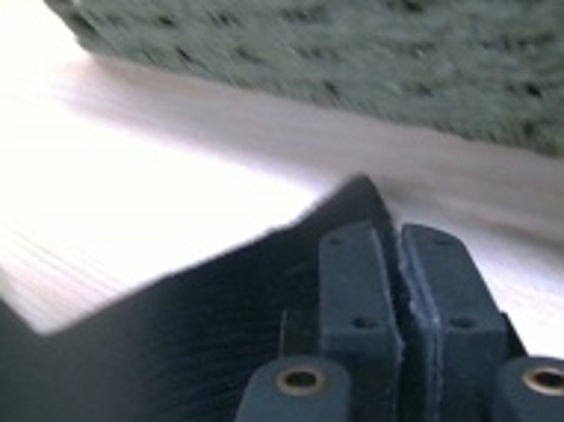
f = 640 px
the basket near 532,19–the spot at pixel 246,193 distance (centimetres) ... 8.3
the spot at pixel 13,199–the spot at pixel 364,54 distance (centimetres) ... 12.7
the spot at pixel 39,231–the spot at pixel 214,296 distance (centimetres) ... 8.2
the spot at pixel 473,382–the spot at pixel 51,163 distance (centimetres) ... 17.0
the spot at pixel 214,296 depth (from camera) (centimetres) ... 13.7
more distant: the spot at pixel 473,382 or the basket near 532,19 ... basket near 532,19
